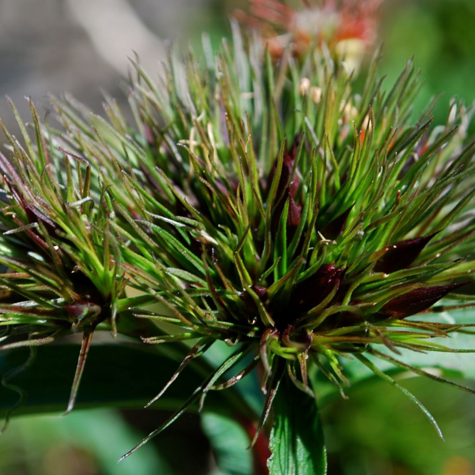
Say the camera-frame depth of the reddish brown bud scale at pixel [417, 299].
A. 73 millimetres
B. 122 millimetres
B. 122 millimetres
